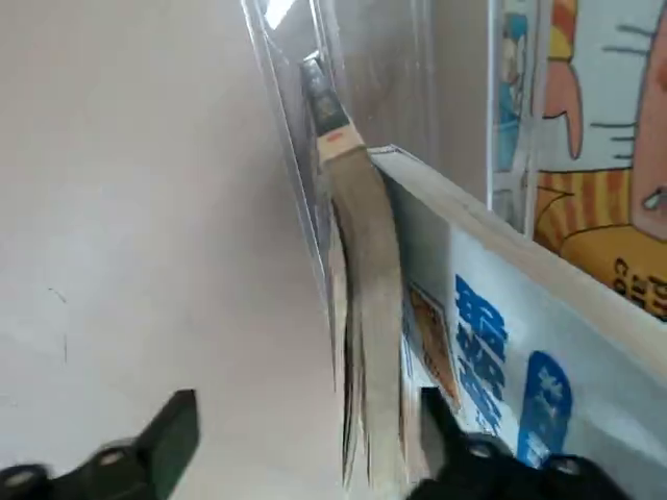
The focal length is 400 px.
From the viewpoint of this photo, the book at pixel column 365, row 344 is 15.3 centimeters away.
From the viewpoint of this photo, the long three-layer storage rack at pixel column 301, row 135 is 30.8 centimeters away.
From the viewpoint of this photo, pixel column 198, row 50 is 27.8 centimeters away.
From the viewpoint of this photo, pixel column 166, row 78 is 28.8 centimeters away.
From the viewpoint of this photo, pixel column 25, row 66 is 28.4 centimeters away.
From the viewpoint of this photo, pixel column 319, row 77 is 28.0 centimeters away.
